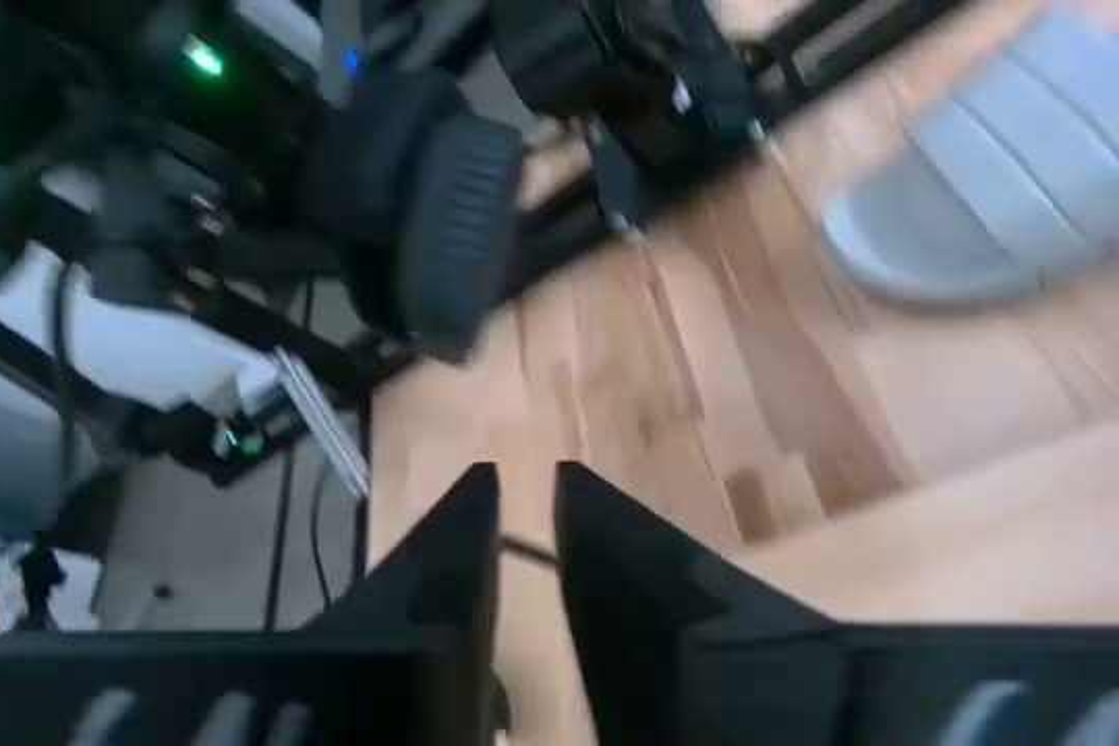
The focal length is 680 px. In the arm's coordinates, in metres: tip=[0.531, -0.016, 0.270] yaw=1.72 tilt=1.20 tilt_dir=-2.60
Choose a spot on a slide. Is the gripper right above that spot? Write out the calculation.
Slide: pixel (1016, 177)
Going straight down, the gripper lands at: (971, 733)
Offset right in the picture ≈ 0.110 m
Offset up in the picture ≈ 0.190 m
Picture right, in the arm's axes = (cos(yaw), sin(yaw)) = (cos(1.72), sin(1.72)) = (-0.149, 0.989)
Picture up, in the arm's axes = (-sin(yaw), cos(yaw)) = (-0.989, -0.149)
Move = offset right × picture right + offset up × picture up = 0.110 × (-0.149, 0.989) + 0.190 × (-0.989, -0.149) = (-0.204, 0.080) m
New position = tip + move = (0.531, -0.016) + (-0.204, 0.080) = (0.327, 0.064) m
Length of the move = √((-0.204)² + 0.080²) = 0.219 m
Lined up (within 0.02 m)? 0.219 ≥ 0.02, so no
